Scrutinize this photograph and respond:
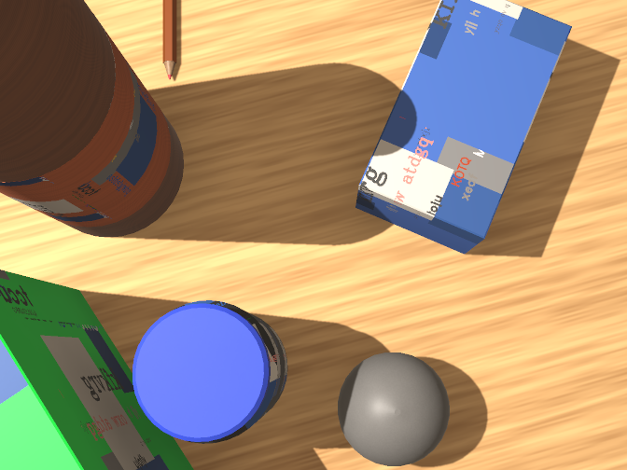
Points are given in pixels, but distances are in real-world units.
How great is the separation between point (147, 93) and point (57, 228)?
4.80 inches

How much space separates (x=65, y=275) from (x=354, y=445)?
7.81 inches

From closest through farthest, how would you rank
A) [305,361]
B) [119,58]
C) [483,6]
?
[119,58] < [483,6] < [305,361]

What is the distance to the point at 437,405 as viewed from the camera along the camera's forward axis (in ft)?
1.354

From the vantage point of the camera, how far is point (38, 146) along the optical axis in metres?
0.302

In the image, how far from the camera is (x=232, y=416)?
354mm

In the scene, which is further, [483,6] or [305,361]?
[305,361]

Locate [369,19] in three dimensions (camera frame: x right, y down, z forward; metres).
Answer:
(0.035, -0.135, 0.499)

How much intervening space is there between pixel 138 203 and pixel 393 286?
15.5 cm

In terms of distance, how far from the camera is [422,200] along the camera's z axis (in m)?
0.414

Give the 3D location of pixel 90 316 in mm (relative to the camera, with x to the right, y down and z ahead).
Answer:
(-128, 47, 463)

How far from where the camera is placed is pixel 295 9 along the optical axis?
50.1cm

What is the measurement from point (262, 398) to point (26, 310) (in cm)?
11.3

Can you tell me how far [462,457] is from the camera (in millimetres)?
459

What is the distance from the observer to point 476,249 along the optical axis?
1.563 ft

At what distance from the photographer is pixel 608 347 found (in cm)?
46.6

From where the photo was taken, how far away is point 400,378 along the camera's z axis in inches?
16.21

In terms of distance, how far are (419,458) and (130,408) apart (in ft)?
0.501

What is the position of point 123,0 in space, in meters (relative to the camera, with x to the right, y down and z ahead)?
(-0.119, -0.147, 0.505)

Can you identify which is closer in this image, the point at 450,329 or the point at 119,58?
the point at 119,58

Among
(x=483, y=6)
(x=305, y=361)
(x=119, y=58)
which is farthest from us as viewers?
(x=305, y=361)

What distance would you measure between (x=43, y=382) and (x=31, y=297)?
0.068 metres
